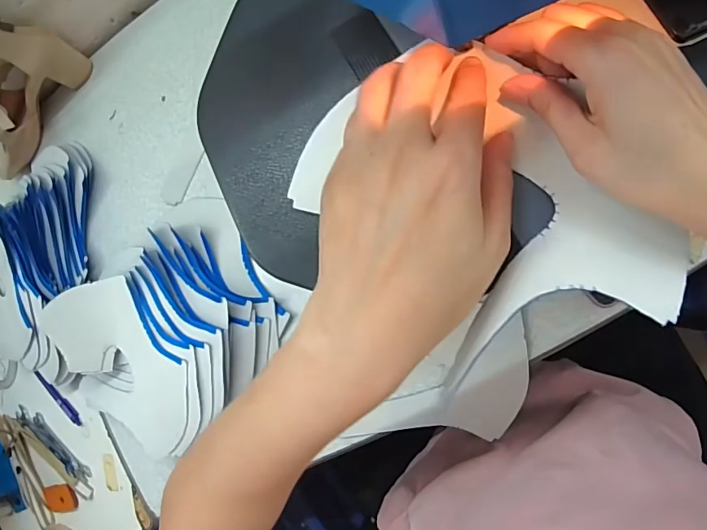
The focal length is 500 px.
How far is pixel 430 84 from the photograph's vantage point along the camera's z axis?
19.4 cm

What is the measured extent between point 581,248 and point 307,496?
0.698m

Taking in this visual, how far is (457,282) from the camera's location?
0.189 meters

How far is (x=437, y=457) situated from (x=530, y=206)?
0.287 meters

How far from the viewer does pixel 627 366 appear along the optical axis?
472 millimetres

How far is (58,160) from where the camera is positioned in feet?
1.662

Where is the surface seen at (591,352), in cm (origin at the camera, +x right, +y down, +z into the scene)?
(24.8, 9.2, 47.7)

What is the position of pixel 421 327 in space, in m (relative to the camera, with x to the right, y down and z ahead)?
(0.026, 0.024, 0.190)

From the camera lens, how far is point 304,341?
0.662ft

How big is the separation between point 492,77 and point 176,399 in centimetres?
36.8

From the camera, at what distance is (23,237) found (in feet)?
1.518

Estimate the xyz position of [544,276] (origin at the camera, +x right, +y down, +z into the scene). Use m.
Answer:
(0.080, 0.005, 0.199)

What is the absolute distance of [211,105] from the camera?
271mm

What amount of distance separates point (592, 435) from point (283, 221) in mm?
279

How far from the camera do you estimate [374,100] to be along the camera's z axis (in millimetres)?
201

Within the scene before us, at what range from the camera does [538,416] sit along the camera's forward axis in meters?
0.409
